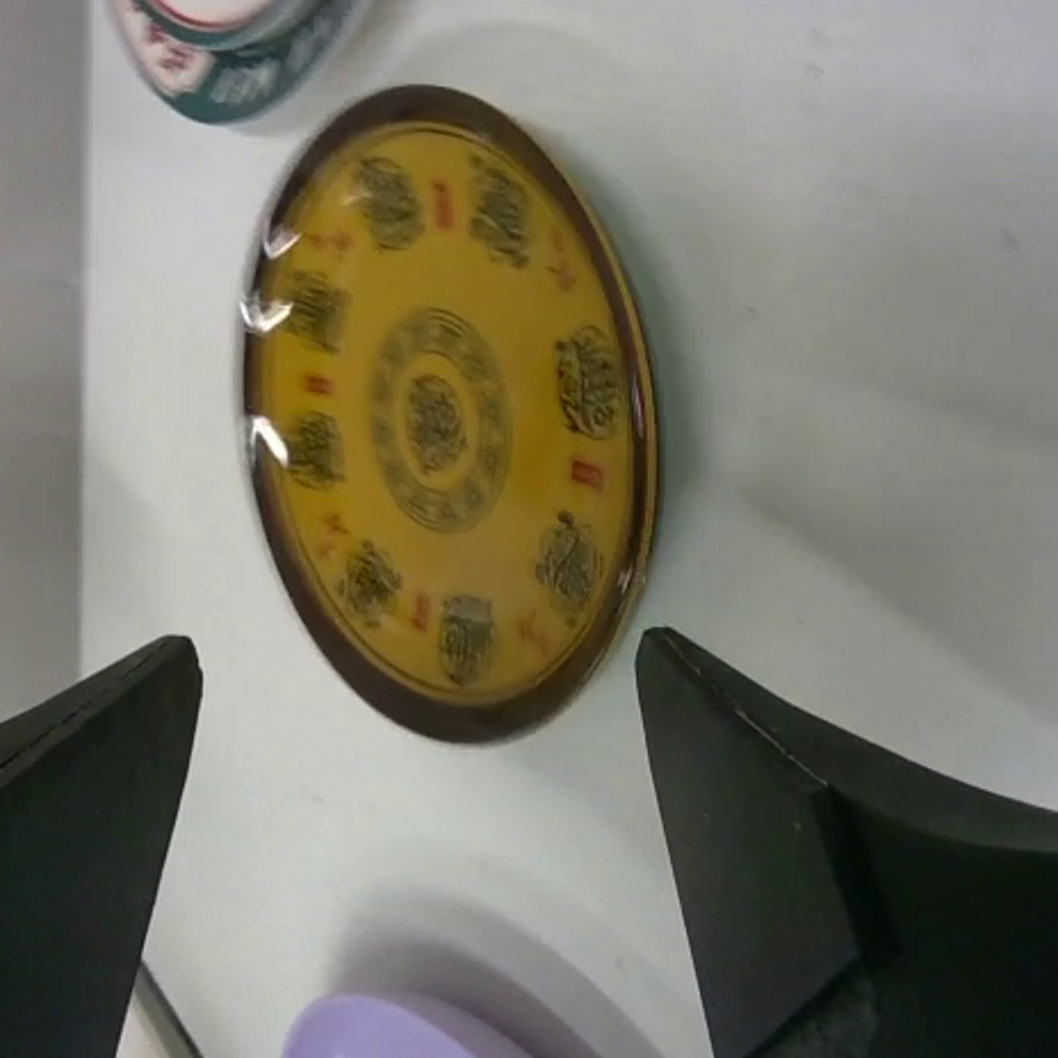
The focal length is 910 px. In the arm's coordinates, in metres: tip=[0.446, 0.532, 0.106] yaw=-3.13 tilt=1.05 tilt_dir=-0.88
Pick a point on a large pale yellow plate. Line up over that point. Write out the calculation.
Large pale yellow plate: pixel (448, 377)
Where the gripper would land: (614, 600)
Offset right in the picture ≈ -0.052 m
Offset up in the picture ≈ 0.047 m
Picture right, in the arm's axes = (cos(yaw), sin(yaw)) = (cos(-3.13), sin(-3.13)) = (-1.000, -0.012)
Picture up, in the arm's axes = (-sin(yaw), cos(yaw)) = (0.012, -1.000)
Move = offset right × picture right + offset up × picture up = -0.052 × (-1.000, -0.012) + 0.047 × (0.012, -1.000) = (0.053, -0.046) m
Goal = tip + move = (0.446, 0.532) + (0.053, -0.046) = (0.499, 0.486) m
Length of the move = √(0.053² + (-0.046)²) = 0.070 m
Lined up to begin with (within 0.02 m)? 0.070 ≥ 0.02, so no
